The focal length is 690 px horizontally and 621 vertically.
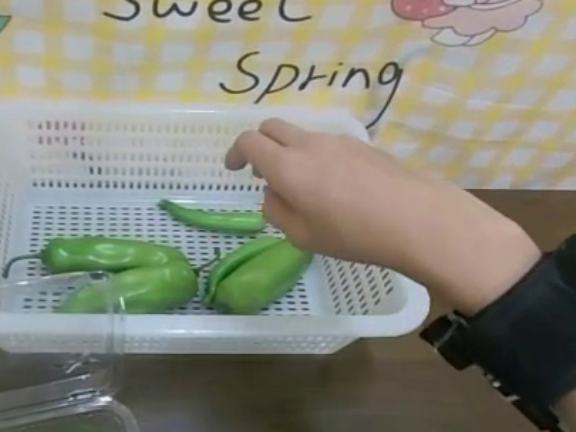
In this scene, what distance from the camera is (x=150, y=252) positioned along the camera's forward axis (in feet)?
1.920

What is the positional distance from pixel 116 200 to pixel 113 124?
0.083 m

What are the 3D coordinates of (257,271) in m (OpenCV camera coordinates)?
(-0.026, 0.053, 0.593)

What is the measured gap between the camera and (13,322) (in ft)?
1.427

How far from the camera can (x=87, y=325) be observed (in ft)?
1.473

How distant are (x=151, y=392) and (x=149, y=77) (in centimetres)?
29.3

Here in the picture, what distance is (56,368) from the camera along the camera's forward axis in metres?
0.441

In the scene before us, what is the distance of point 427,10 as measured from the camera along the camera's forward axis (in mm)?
592

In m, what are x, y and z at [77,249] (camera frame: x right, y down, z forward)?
(-0.176, 0.030, 0.566)

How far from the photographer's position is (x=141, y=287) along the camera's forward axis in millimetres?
548

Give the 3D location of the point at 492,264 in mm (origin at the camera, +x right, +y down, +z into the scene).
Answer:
(90, 25, 335)

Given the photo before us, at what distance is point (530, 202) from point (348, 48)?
0.315 metres

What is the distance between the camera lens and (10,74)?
561 mm

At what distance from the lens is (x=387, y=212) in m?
0.349

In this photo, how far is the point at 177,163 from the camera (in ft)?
2.172
